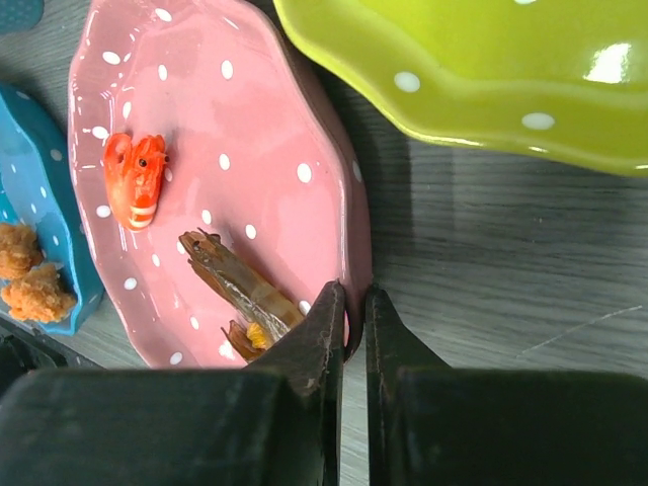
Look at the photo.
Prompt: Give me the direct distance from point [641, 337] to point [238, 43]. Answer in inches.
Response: 6 inches

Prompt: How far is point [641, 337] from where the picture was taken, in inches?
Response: 4 inches

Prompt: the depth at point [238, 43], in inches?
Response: 6 inches

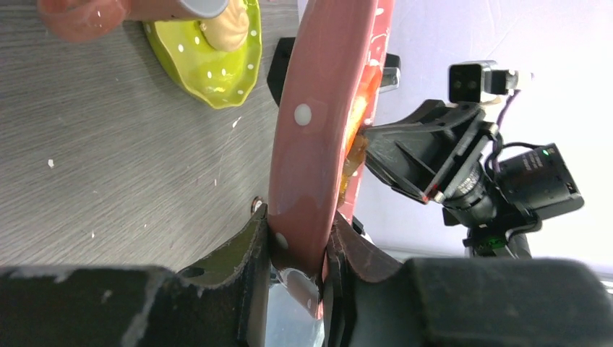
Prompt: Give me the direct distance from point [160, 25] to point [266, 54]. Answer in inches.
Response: 9 inches

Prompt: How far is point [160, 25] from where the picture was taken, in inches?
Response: 11 inches

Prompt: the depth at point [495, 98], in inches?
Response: 12 inches

